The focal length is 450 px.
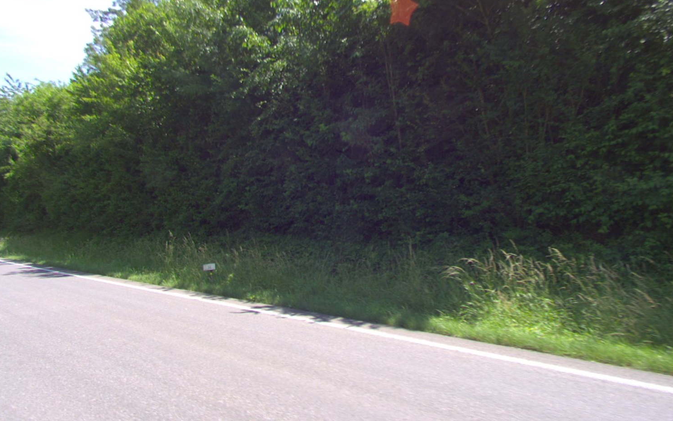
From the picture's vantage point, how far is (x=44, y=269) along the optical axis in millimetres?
15195

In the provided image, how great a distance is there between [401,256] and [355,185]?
7.65 feet

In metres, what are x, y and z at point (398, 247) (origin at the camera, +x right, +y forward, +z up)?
(1.61, 11.87, -0.95)

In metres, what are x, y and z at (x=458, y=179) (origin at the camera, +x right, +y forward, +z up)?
(2.96, 11.03, 0.74)

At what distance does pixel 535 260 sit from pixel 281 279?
5.20m

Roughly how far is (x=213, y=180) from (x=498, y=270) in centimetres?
1136

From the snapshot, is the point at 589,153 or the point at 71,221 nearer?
the point at 589,153

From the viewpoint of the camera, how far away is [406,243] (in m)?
11.5

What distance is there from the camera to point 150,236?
19.6 meters

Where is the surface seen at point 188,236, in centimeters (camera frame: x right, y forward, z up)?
(-594, 1786, -103)

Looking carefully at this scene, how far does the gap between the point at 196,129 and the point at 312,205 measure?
6.56 m

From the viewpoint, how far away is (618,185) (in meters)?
8.86

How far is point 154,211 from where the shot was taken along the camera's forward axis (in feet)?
64.5

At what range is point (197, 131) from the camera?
1680 cm

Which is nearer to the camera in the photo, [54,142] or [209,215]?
[209,215]

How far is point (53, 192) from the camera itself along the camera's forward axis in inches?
1072

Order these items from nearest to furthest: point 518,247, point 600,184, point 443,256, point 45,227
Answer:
point 600,184, point 518,247, point 443,256, point 45,227

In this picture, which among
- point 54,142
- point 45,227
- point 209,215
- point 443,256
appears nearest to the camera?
point 443,256

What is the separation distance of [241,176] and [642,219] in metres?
13.0

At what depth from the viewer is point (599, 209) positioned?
885cm

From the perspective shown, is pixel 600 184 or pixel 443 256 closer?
pixel 600 184

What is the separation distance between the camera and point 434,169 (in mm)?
11788

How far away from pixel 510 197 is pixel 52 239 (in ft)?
88.3
